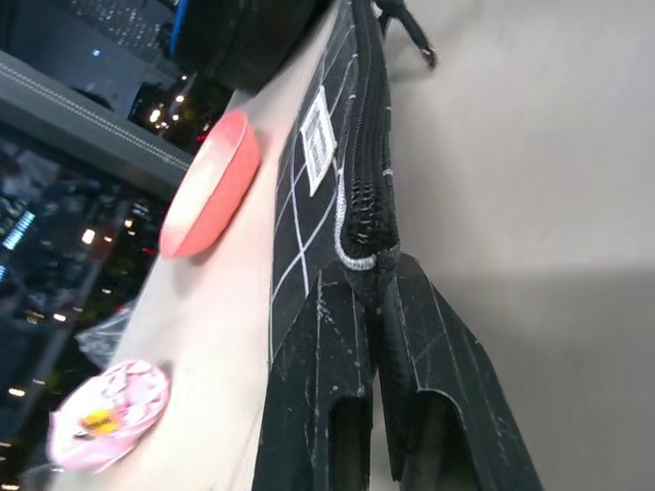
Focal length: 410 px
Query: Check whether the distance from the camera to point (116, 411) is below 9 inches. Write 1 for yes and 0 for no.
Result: 0
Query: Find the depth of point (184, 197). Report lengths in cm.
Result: 46.5
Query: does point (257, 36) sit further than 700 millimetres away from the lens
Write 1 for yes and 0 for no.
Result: 0
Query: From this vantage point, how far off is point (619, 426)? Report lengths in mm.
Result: 83
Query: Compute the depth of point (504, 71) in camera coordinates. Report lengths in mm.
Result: 162
